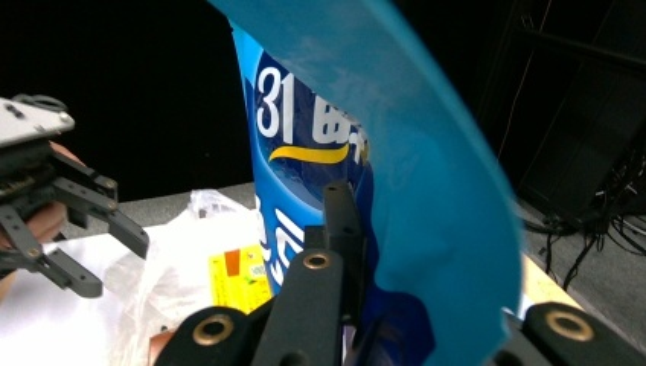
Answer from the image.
Input: Depth reading at the spot at pixel column 617, row 80 in inches? Tell me briefly.
Output: 42.7 in.
Input: Which of the spot at pixel column 108, row 270 and the spot at pixel column 214, row 285 is at the front, depth-wise? Answer in a sentence.
Output: The spot at pixel column 214, row 285 is nearer.
Input: camera to the spot at pixel column 198, row 269 distance pls
In inches, please. Tell me briefly.
Output: Approximately 11.2 in.
Input: Answer this for the image: the spot at pixel column 122, row 272 closer to the camera than the spot at pixel column 174, row 128? Return a boolean.
Output: True
Input: Range to the spot at pixel column 616, row 183 in inches? Tell me briefly.
Output: Somewhere near 52.7 in.
Input: What distance separates the spot at pixel column 122, row 272 from the spot at pixel column 108, row 270 in inches? Tell me briefly.
Output: Approximately 0.4 in.
Input: What distance is there between the spot at pixel column 617, row 80 and the spot at pixel column 174, row 128 in inches? Tell me briefly.
Output: 55.6 in or so.
